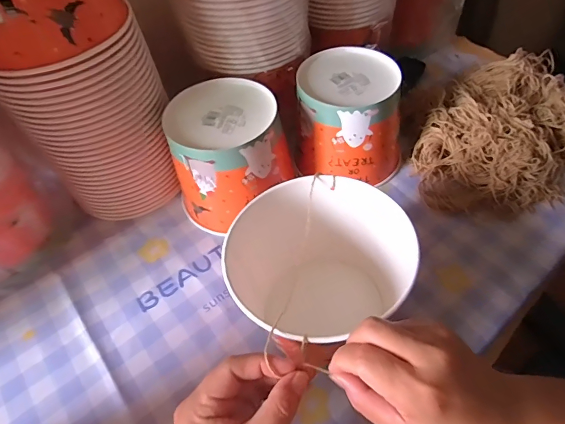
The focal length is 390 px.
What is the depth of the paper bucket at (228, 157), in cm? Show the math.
Edges: (185, 89), (226, 233)
True span ≈ 19.2 cm
Span in pixels = √((226 - 185)² + (233 - 89)²) = 150 px
Depth = focal length × true span / span in pixels = 390 × 19.2 / 150 = 49.9 cm
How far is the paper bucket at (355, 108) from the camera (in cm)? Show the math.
Edges: (350, 46), (350, 178)
True span ≈ 17.9 cm
Span in pixels = 178 - 46 = 132 px
Depth = focal length × true span / span in pixels = 390 × 17.9 / 132 = 52.9 cm
